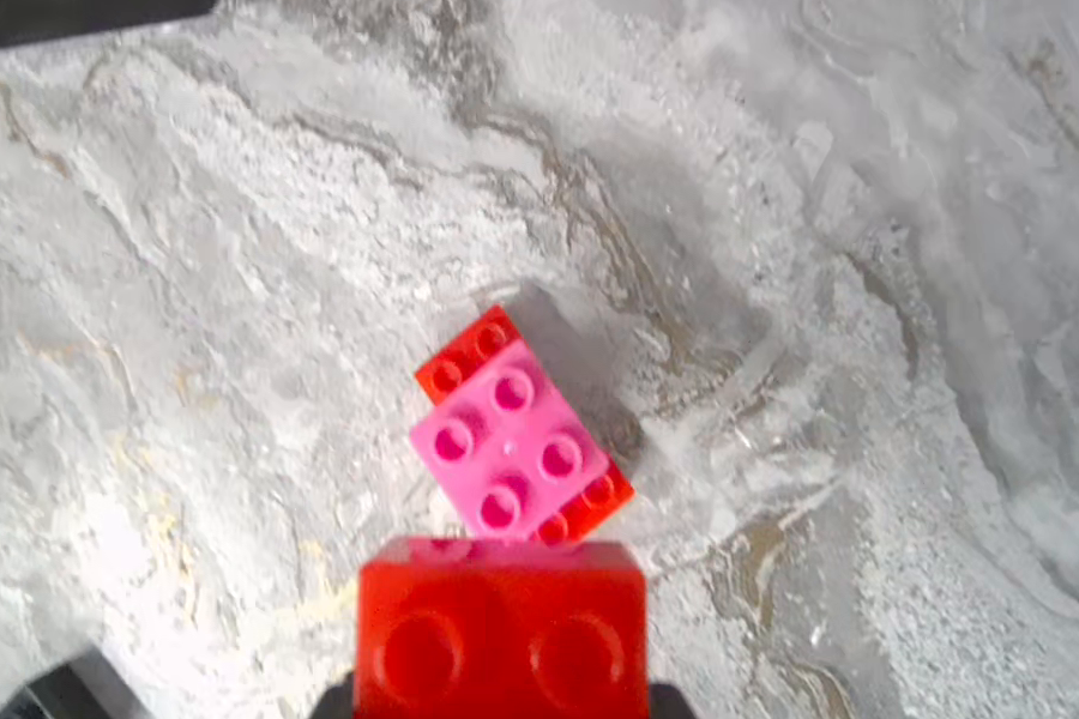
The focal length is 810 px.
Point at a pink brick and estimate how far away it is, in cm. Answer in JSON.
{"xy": [507, 448], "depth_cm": 20.8}
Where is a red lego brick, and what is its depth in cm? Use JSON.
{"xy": [499, 683], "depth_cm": 8.6}
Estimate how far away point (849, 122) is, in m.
0.253
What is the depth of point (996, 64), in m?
0.253
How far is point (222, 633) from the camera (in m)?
0.247
